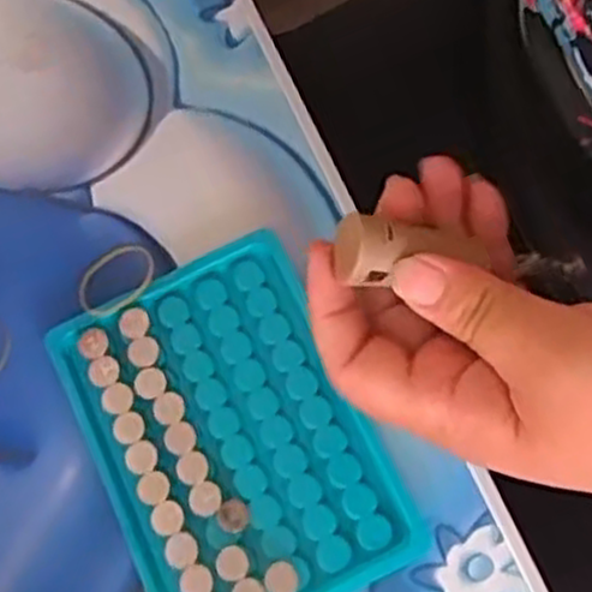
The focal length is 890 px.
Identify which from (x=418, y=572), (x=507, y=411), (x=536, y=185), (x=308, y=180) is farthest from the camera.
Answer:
(x=536, y=185)

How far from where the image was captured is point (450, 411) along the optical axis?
0.251m

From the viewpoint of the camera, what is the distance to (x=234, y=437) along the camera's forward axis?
32.5 centimetres

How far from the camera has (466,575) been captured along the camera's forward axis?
1.014 feet

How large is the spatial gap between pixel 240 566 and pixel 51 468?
0.079 m

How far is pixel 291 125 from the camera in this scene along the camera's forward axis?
1.189 feet

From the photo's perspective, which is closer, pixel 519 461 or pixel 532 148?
pixel 519 461

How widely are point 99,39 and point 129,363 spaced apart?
14.7 cm

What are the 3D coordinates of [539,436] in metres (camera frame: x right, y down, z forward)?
(0.066, 0.038, 0.242)

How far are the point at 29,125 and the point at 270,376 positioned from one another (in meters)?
0.151

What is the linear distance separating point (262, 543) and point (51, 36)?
232 mm

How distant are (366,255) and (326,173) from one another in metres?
0.099

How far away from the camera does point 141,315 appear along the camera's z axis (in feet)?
1.094

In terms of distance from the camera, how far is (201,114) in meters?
0.367

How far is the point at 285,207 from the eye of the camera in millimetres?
350

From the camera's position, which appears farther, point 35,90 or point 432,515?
point 35,90

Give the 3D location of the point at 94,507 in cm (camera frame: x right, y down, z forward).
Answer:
(-7.2, 7.5, 32.6)

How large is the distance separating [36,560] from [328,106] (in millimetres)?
254

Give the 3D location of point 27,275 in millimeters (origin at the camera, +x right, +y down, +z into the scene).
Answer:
(-105, -8, 352)

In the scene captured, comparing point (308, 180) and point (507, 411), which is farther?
point (308, 180)

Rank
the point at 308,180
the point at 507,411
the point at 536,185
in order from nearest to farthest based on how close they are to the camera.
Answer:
the point at 507,411
the point at 308,180
the point at 536,185

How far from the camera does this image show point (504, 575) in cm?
30.9

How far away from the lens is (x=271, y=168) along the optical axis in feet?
1.175
